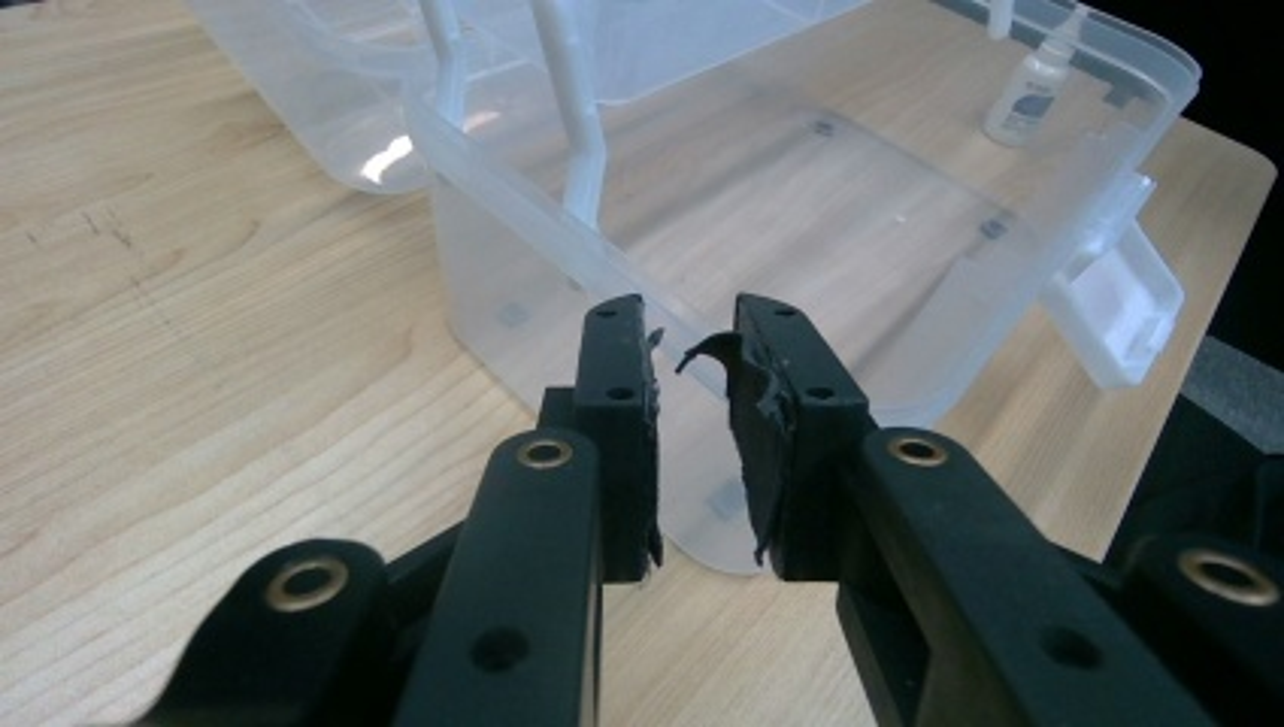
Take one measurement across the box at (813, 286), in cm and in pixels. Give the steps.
Real size ≈ 27.5 cm
Endpoints: (446, 286), (1179, 286)
Size in pixels = 1179 − 446 = 733 px
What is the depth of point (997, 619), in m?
0.052
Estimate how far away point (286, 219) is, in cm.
29.8
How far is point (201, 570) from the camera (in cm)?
20.1
